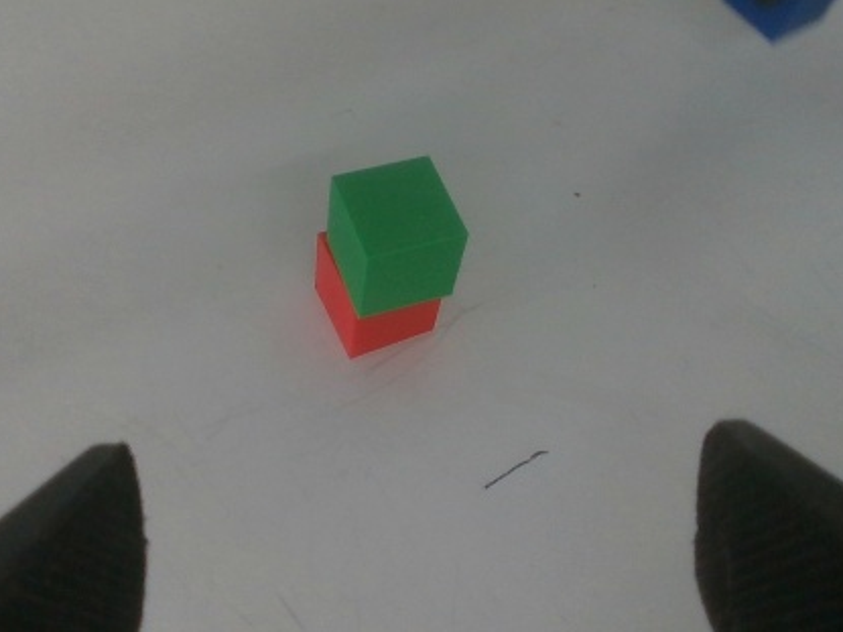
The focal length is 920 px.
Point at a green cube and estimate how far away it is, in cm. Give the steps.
Position in the image: (395, 228)
Edge pixels: (379, 166), (413, 302)
Apparent size = √((413 − 379)² + (302 − 166)²) = 140 px
True size ≈ 7.0 cm
Depth = focal length × true size / apparent size = 920 × 7.0 / 140 = 46.0 cm
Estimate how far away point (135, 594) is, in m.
0.115
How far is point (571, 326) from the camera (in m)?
0.526
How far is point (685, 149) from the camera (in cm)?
62.0
